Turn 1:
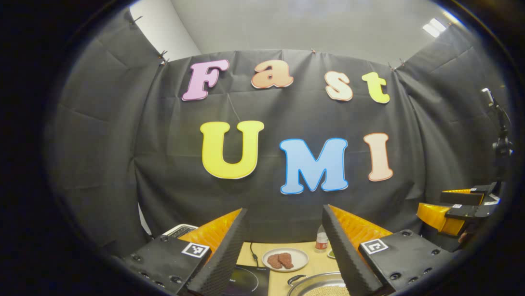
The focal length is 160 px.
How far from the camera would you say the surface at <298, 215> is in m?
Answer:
0.749 m.
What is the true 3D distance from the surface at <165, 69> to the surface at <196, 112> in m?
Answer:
0.640 m.
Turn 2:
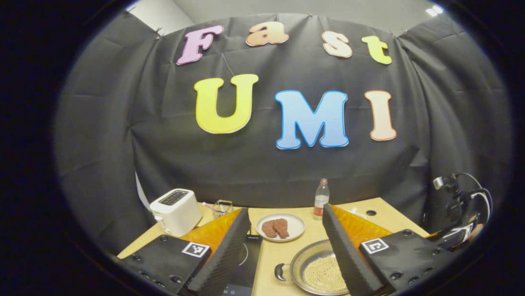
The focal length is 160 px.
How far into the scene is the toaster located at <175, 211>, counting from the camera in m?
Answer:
0.501 m.
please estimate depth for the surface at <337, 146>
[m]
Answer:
0.694 m.
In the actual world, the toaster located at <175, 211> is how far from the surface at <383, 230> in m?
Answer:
0.654 m.
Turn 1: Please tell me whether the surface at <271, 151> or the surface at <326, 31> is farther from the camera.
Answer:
The surface at <326, 31>.
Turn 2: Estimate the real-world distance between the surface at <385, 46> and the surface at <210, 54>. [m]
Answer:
1.153 m.
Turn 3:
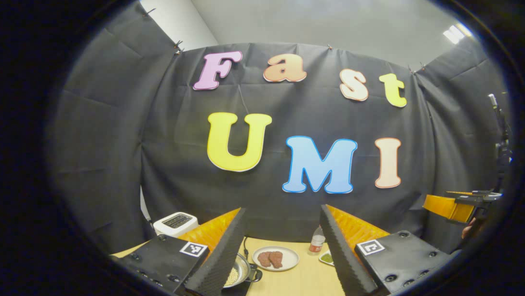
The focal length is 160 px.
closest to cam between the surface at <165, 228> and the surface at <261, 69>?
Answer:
The surface at <165, 228>.
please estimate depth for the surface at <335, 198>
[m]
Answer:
0.690 m.
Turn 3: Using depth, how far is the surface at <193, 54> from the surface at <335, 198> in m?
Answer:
1.476 m.
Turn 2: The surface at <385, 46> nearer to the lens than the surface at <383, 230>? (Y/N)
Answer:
N.
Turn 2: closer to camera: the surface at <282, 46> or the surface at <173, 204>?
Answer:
The surface at <173, 204>.
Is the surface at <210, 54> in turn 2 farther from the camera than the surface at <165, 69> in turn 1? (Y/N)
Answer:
N.
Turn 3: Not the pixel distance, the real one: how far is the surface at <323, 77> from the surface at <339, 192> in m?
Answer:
0.716 m.
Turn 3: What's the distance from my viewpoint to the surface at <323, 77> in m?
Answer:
0.739 m.
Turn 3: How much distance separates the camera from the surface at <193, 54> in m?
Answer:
0.917 m.
